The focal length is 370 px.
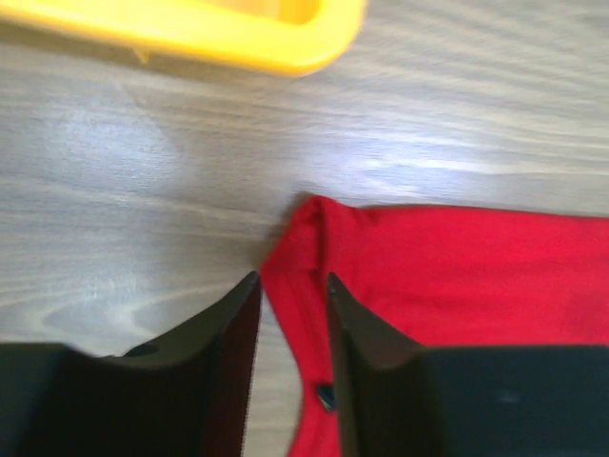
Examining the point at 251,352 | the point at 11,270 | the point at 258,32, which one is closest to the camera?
the point at 258,32

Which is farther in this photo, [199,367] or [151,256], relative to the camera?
[151,256]

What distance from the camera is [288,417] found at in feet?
0.670

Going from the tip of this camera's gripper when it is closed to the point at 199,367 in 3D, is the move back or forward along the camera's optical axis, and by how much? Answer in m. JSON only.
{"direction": "back", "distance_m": 0.077}

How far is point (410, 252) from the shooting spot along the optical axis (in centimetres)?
19.6

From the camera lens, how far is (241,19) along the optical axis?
9.7 centimetres

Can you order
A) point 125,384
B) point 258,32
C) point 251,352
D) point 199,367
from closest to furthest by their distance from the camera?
point 125,384
point 199,367
point 258,32
point 251,352

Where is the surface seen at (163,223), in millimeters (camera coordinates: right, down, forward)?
(-63, -4, 163)

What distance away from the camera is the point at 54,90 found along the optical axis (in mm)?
141

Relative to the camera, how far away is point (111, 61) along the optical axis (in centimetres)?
14.4

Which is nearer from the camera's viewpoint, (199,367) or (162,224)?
(199,367)

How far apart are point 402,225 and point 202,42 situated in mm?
130

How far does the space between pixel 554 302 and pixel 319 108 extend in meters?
0.191

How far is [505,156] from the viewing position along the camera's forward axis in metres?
0.199

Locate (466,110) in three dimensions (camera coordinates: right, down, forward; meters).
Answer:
(0.081, -0.062, 0.187)

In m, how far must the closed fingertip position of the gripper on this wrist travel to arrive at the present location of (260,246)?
0.034

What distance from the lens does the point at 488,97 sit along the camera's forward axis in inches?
7.40

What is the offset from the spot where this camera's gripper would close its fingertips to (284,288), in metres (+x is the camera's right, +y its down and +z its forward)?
(-0.004, 0.008, 0.034)

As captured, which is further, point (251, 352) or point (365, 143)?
point (365, 143)

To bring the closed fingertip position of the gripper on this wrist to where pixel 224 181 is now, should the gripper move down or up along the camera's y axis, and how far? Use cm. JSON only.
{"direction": "up", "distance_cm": 4.2}

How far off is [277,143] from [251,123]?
14 mm

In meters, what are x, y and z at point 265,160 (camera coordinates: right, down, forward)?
(-0.018, -0.033, 0.168)

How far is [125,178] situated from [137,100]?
0.032m

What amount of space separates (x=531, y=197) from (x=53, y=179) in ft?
0.779

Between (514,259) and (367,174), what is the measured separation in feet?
0.350

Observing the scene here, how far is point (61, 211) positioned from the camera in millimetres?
152

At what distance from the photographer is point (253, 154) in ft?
0.544
